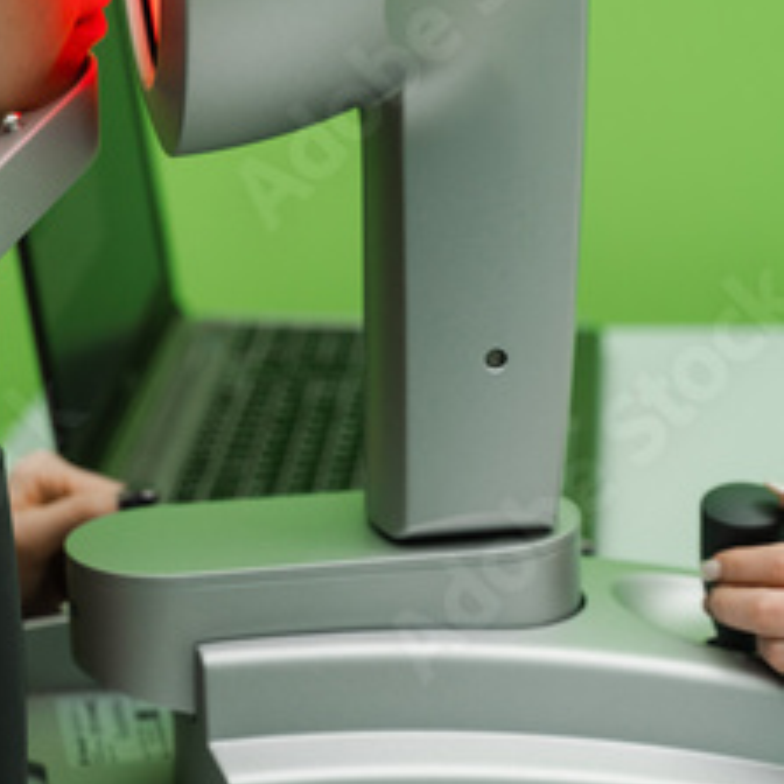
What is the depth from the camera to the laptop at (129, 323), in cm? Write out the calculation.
Edge pixels: (117, 4), (352, 486)
Actual size across the line of sight ≈ 36.2 cm
Apparent size = √((352 − 117)² + (486 − 4)²) = 536 px
Focal length ≈ 2010 px
Distance = focal length × actual size ÷ apparent size = 2010 × 36.2 ÷ 536 = 135.8 cm
